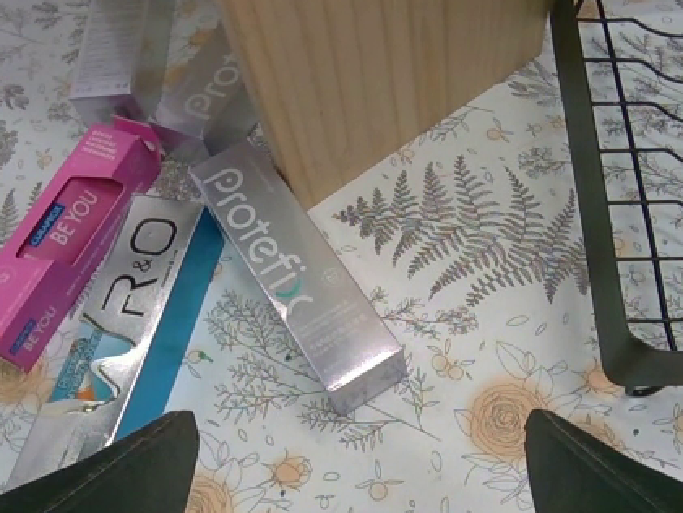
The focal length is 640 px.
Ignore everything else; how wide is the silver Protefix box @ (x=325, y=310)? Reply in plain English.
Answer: I'd say 4.1 centimeters.
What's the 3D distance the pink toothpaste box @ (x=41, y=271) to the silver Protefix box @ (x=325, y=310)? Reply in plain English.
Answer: They're about 17.3 centimeters apart.
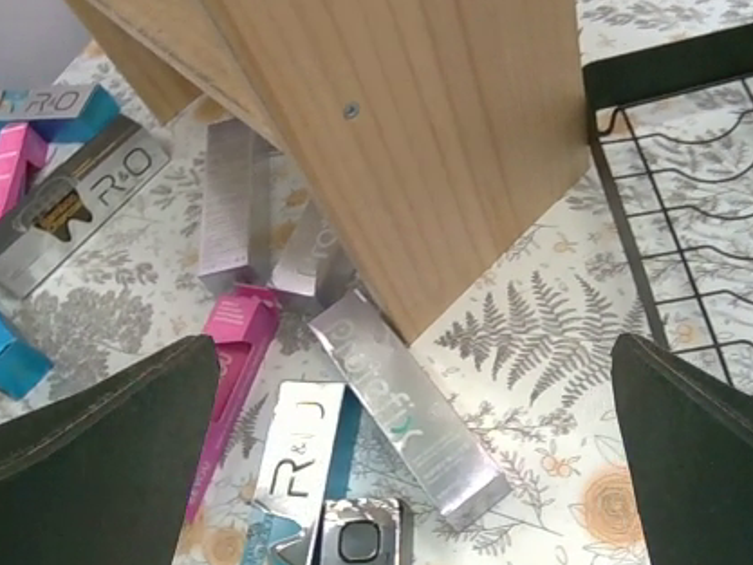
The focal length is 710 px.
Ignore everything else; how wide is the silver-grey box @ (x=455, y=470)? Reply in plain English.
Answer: I'd say 4.2 centimeters.
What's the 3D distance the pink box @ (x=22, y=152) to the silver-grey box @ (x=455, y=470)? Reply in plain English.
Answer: They're about 56.1 centimeters apart.
